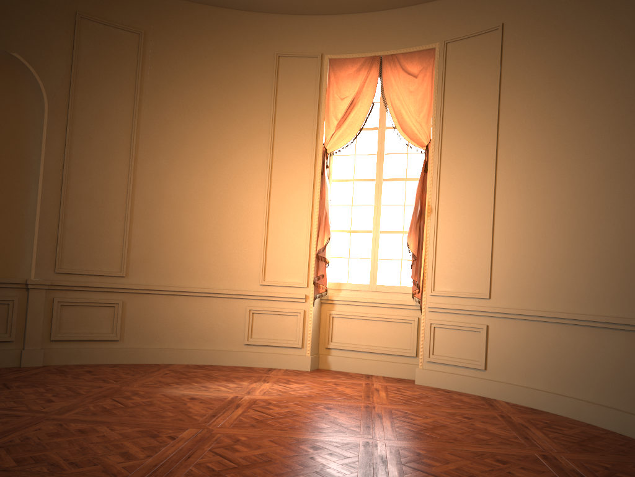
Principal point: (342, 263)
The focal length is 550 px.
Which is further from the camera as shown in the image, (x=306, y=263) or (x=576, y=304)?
(x=306, y=263)

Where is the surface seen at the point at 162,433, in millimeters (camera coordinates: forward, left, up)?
(3502, 1151, -1076)

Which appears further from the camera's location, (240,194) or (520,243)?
(240,194)

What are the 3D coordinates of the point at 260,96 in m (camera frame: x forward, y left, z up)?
(6.64, 0.99, 2.02)

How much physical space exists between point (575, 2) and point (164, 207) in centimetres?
473

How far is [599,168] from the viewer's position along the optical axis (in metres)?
4.64

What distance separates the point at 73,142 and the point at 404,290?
3.98m

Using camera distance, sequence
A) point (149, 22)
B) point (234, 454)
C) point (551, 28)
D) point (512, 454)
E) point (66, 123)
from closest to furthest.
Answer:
point (234, 454) < point (512, 454) < point (551, 28) < point (66, 123) < point (149, 22)

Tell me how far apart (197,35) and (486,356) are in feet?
16.2

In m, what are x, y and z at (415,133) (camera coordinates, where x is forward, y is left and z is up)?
(6.15, -0.81, 1.46)

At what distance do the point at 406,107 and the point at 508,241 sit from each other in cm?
202

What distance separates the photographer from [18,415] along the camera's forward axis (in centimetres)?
371

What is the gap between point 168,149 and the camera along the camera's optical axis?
6396 millimetres

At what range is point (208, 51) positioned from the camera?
656cm

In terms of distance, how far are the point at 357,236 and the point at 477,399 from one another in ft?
7.76

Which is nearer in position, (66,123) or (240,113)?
(66,123)

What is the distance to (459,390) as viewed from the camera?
5.63m

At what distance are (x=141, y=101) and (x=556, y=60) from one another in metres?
4.45

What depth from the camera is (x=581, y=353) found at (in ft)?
15.3

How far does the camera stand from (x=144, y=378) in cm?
534

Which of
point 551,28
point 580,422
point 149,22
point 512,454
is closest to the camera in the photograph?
point 512,454

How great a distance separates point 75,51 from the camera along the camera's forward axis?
232 inches

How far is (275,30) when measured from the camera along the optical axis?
6.68 m
